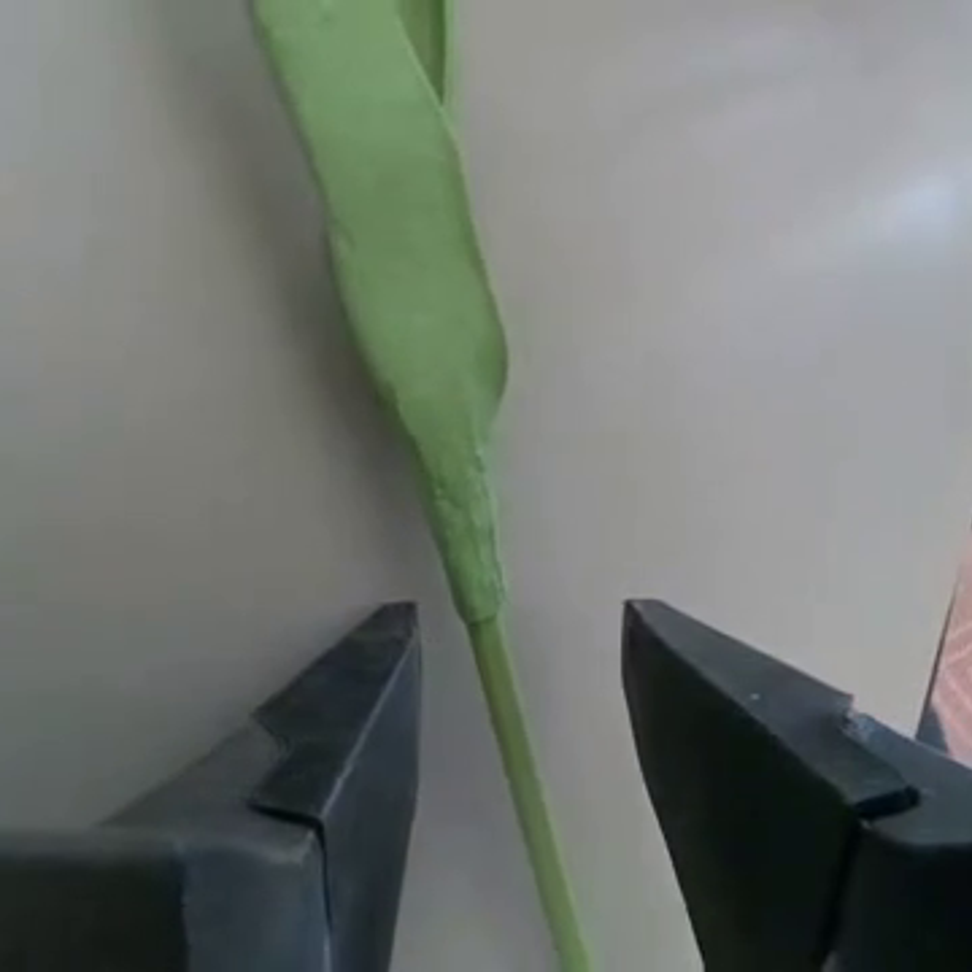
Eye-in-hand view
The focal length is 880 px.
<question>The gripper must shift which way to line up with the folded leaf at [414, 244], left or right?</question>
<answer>left</answer>
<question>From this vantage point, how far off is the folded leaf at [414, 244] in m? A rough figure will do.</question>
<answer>0.09</answer>
